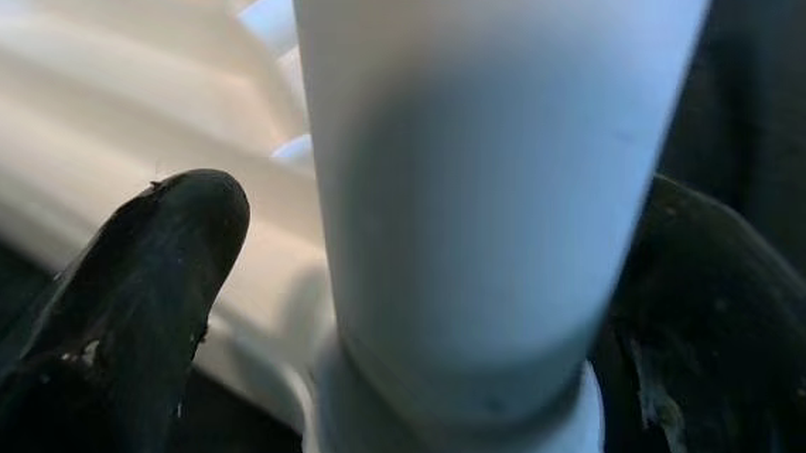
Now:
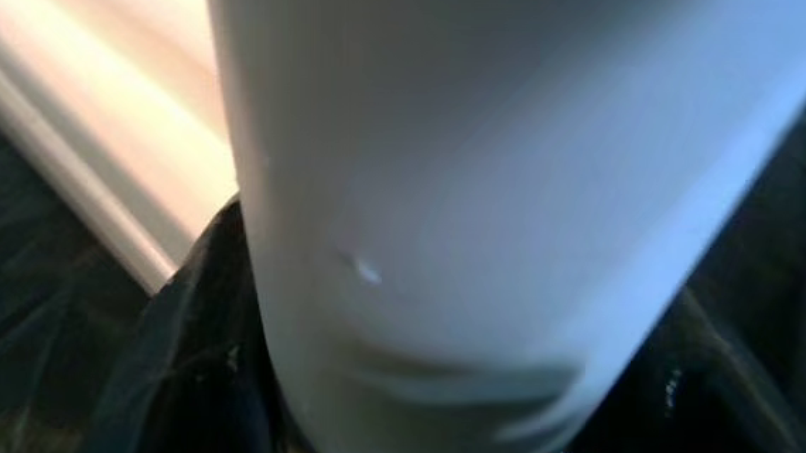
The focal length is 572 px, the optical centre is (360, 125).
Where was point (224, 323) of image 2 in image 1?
on the gripper
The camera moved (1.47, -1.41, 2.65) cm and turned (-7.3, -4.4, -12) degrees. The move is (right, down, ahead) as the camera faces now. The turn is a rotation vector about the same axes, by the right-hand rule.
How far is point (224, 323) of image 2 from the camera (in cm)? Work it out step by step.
In image 1: it moves with the camera, so can't triangulate
Depth by eye ≈ 6.0 cm
